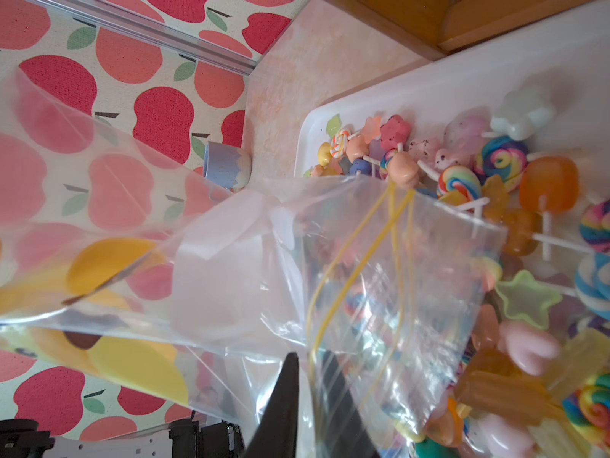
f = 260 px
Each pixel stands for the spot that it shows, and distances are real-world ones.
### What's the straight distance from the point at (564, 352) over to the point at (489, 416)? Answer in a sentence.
Measured point to point, the point at (564, 352) and the point at (489, 416) are 0.045 m apart.

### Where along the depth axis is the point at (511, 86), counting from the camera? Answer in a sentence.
The camera is separated from the point at (511, 86) by 0.130 m.

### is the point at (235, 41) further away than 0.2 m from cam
Yes

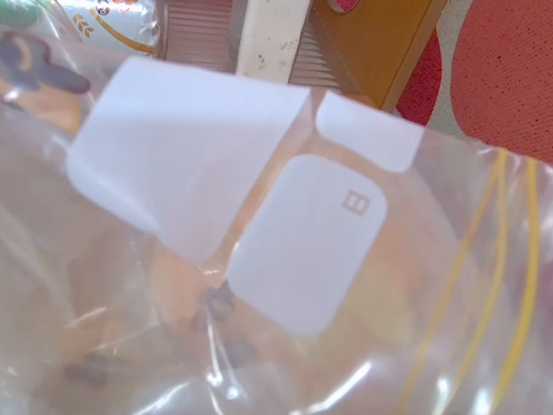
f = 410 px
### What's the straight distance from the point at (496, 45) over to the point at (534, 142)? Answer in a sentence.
Measured point to point, the point at (496, 45) and the point at (534, 142) are 0.084 m apart.

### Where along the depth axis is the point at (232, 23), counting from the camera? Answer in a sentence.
The camera is separated from the point at (232, 23) by 0.285 m.

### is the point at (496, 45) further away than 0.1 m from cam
Yes

